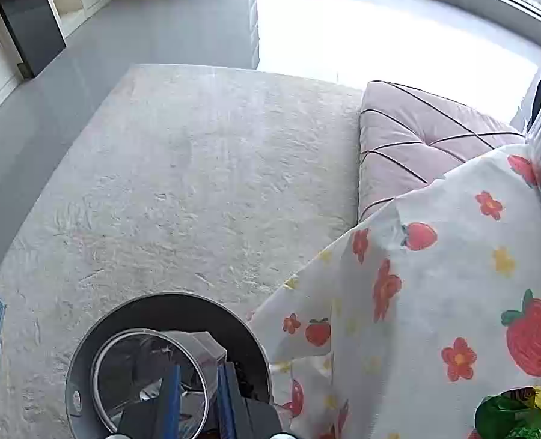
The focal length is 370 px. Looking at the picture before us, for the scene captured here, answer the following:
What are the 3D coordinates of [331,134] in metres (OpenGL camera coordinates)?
(0.167, 0.227, -0.968)

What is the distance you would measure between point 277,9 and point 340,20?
0.945 feet

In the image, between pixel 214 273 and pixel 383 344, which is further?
pixel 214 273

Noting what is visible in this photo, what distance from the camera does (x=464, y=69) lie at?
136.8 cm

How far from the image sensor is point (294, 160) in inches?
35.63

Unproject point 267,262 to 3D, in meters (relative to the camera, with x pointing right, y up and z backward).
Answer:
(-0.006, -0.086, -0.739)

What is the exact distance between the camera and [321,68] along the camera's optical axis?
1214mm

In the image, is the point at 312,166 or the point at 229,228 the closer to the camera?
the point at 229,228

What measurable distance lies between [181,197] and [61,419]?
539 mm

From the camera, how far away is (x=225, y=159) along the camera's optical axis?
0.900 m

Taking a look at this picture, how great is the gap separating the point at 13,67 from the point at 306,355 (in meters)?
1.467

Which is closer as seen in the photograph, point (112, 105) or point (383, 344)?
point (383, 344)

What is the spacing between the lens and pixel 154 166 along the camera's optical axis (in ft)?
2.900

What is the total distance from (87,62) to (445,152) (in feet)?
4.207

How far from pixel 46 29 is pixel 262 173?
1167 mm

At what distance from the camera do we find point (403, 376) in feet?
0.786

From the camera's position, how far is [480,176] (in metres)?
0.364

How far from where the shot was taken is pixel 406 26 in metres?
1.567

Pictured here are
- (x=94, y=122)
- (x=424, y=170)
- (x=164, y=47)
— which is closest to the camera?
(x=424, y=170)

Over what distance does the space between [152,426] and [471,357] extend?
0.263m

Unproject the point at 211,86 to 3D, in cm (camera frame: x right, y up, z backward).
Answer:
(-16.4, 41.4, -108.6)

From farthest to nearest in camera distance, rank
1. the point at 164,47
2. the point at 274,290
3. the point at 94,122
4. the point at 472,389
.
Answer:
the point at 164,47 → the point at 94,122 → the point at 274,290 → the point at 472,389

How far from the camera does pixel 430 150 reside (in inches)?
32.47
